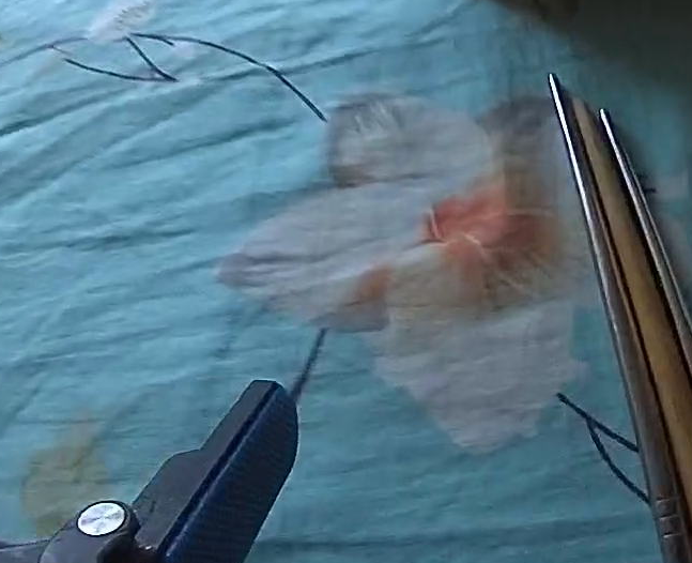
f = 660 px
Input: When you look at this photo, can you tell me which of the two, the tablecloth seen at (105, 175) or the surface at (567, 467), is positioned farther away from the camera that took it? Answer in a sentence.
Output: Out of the tablecloth seen at (105, 175) and the surface at (567, 467), the one further from the camera is the tablecloth seen at (105, 175).
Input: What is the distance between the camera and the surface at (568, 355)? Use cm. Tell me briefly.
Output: The surface at (568, 355) is at a depth of 13.7 cm.
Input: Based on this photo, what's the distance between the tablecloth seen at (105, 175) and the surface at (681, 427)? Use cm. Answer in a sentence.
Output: The vector from the tablecloth seen at (105, 175) to the surface at (681, 427) has a length of 17.0 cm.
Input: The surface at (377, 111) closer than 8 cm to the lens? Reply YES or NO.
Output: NO
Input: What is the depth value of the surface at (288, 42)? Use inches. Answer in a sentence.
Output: The distance from the camera to the surface at (288, 42) is 8.1 in.
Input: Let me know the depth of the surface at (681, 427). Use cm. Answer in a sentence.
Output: The distance from the camera to the surface at (681, 427) is 12.2 cm.
